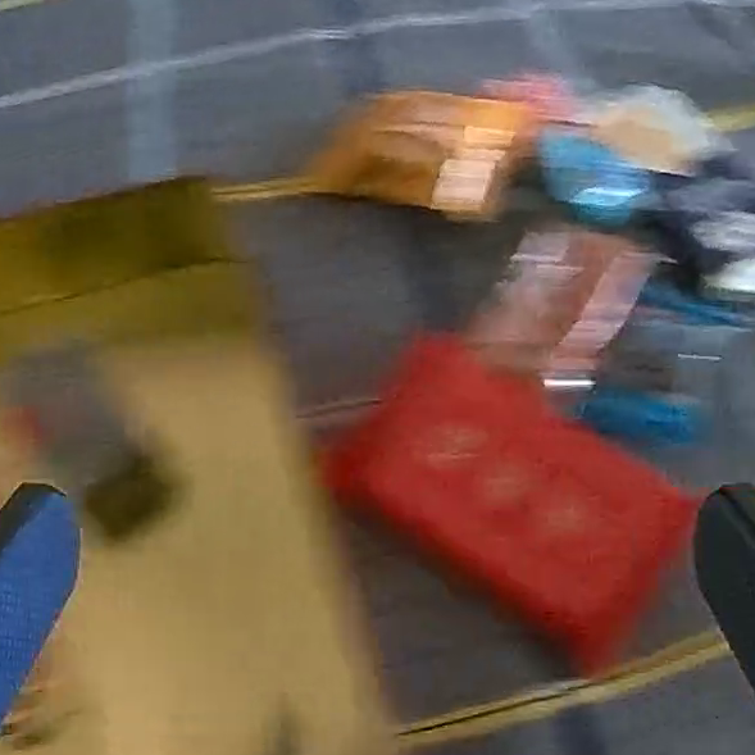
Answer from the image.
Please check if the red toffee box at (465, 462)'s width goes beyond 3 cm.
Yes.
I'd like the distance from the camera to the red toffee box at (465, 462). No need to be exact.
Roughly 24 cm from the viewpoint.
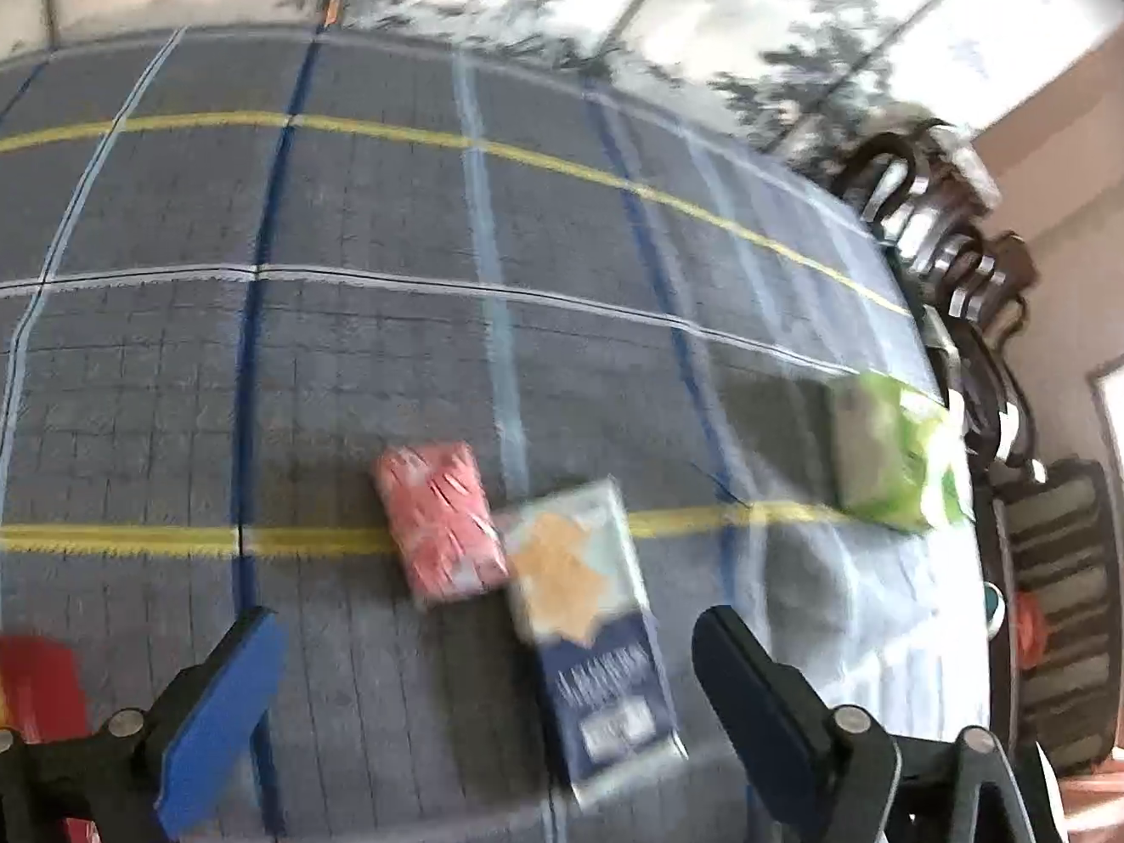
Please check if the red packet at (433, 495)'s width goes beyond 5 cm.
No.
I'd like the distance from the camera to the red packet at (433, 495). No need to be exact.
Roughly 16 cm from the viewpoint.
